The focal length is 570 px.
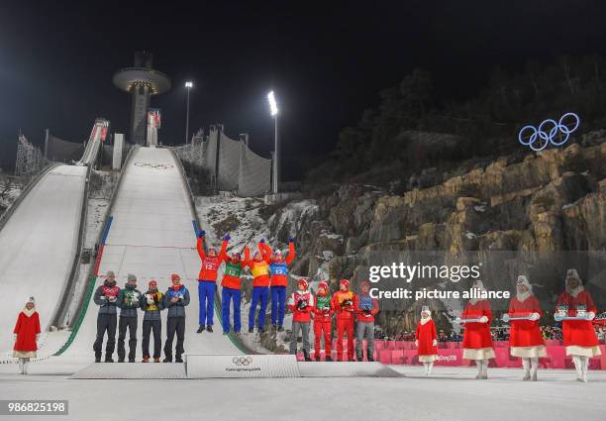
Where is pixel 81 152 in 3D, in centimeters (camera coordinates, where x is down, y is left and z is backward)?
(-784, 2970, -7625)

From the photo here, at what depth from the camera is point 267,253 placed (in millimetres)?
12273

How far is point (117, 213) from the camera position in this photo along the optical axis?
32188 millimetres

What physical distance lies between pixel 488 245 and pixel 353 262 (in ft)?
18.4

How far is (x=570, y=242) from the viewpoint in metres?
22.2

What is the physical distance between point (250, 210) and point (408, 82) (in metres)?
22.5

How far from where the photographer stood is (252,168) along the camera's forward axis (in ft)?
151

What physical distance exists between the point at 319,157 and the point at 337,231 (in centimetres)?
3790

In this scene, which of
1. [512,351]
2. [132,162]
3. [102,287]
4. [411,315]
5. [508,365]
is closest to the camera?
[512,351]

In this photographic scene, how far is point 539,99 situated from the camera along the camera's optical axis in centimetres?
4412

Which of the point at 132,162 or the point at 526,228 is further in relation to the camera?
the point at 132,162

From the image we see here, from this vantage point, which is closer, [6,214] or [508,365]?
[508,365]

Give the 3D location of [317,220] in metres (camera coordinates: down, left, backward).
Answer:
(0.54, -0.78, -30.80)

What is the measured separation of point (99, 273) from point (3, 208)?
1979 cm

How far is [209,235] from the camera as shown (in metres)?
33.2

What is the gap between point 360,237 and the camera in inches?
1051

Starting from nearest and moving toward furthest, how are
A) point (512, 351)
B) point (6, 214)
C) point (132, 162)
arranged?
point (512, 351) < point (6, 214) < point (132, 162)

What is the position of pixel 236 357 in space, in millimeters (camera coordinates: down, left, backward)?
(2420, 1104, -9383)

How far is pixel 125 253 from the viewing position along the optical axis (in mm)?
25953

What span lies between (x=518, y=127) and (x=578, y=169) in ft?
49.4

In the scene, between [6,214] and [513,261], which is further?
[6,214]

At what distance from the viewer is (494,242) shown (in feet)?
75.1

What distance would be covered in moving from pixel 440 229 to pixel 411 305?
4.44m
